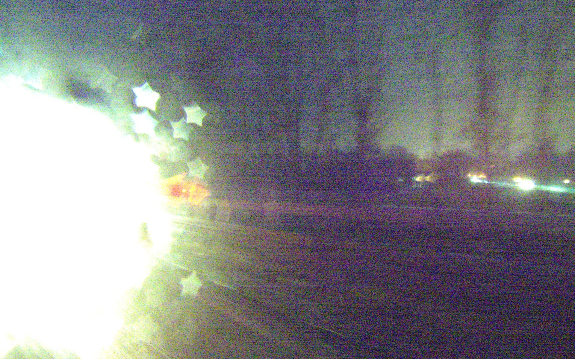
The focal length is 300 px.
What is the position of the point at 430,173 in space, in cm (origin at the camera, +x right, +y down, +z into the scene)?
(823, -25, 1670)

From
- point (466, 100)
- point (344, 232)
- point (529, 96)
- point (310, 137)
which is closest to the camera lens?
point (529, 96)

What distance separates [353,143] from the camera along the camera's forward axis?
47.2 feet

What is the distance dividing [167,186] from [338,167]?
204ft

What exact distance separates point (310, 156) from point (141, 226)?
15.2 meters

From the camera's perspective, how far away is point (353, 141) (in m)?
14.3

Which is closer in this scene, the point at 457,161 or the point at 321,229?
the point at 321,229

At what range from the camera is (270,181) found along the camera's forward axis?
24.8 meters

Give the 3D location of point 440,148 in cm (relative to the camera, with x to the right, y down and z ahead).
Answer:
(882, -162, 1679)

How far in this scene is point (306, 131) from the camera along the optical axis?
23.1 metres

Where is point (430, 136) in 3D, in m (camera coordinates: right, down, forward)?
(8.34, -2.29, 16.90)

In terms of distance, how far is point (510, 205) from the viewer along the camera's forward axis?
9.04ft

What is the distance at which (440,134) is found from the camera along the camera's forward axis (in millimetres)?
17084

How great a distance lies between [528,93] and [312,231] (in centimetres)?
1345

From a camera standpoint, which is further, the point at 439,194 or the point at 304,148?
the point at 304,148

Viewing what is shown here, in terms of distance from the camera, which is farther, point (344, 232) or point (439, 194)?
point (344, 232)

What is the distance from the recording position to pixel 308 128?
23.5 metres

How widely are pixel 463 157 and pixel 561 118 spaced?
18640 millimetres

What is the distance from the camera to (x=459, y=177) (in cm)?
2234

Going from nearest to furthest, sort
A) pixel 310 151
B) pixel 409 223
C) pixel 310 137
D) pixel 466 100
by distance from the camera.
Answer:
pixel 466 100, pixel 310 151, pixel 310 137, pixel 409 223

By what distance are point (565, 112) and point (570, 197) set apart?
10.5 metres

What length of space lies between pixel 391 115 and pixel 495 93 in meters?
6.30

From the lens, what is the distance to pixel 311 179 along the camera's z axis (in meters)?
22.4
